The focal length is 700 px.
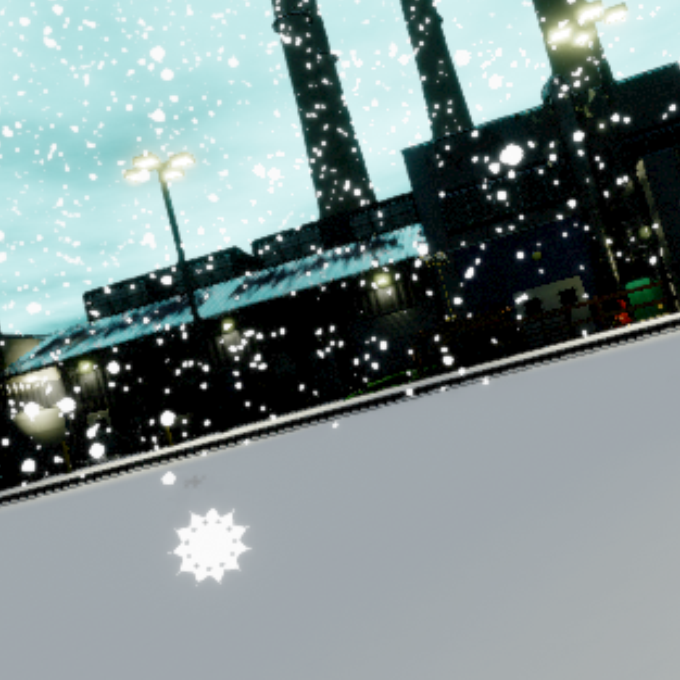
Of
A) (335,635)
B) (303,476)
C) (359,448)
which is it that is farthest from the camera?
(359,448)

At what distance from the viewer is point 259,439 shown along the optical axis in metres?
18.9

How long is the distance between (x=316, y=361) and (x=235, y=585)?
118 feet

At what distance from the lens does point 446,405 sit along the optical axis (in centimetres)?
1269

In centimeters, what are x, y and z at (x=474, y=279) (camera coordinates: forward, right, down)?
(3020, 606, -273)

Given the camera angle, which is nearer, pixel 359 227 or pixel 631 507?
pixel 631 507

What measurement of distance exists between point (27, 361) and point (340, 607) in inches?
1576

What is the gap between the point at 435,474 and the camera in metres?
5.40

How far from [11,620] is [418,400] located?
42.0 feet

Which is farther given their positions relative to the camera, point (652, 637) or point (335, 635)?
point (335, 635)

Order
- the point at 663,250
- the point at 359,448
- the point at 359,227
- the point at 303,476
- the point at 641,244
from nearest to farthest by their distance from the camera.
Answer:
the point at 303,476, the point at 359,448, the point at 663,250, the point at 641,244, the point at 359,227

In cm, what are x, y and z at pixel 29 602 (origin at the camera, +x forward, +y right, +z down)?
(497, -205, 175)

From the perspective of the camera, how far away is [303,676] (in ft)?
7.59

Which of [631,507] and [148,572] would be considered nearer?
[631,507]

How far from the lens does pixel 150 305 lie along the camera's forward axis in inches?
1664

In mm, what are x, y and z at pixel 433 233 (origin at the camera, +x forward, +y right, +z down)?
(30441, 4263, -4772)

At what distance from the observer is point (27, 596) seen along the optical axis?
5.25 meters

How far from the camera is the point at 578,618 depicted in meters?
2.12

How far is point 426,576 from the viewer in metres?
2.97

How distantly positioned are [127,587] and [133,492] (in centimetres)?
849

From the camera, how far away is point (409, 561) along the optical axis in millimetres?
3272

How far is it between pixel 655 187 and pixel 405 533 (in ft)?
66.1

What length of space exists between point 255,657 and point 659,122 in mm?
30806
